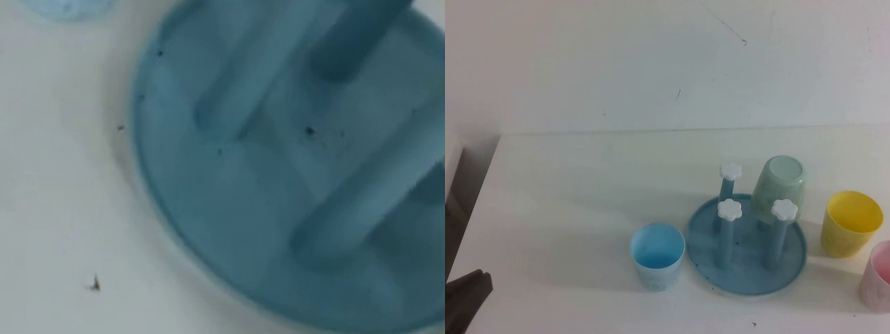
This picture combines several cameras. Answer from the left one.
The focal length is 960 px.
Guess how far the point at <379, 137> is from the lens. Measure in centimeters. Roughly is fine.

Around 44 centimeters.

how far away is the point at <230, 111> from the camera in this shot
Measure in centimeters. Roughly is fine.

39 centimeters, roughly.

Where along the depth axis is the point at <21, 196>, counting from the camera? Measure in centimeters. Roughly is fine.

I'd say 37 centimeters.

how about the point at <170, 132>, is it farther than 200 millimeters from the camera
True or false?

true

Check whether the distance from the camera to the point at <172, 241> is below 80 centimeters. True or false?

true

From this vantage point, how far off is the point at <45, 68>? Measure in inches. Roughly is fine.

The depth is 16 inches.

